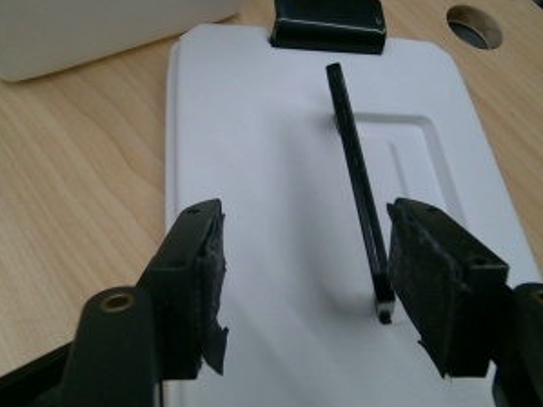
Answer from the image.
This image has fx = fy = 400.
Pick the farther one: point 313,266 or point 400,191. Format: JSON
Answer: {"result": "point 400,191"}
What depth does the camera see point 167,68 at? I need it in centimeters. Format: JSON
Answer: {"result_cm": 23.6}
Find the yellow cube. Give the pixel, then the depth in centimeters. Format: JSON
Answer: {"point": null, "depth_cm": null}
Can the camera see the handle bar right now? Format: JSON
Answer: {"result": true}
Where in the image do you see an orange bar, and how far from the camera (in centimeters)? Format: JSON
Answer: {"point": null, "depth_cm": null}
